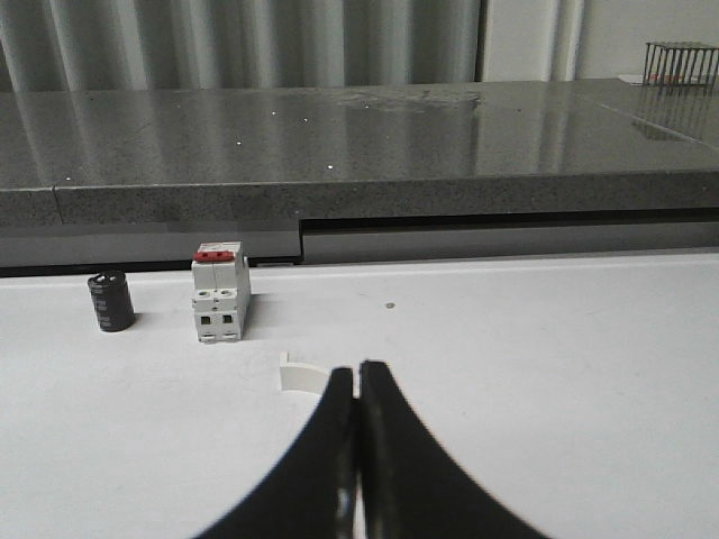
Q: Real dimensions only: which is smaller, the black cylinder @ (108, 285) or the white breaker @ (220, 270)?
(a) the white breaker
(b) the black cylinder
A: b
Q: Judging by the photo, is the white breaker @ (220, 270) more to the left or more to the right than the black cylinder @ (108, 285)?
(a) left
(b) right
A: b
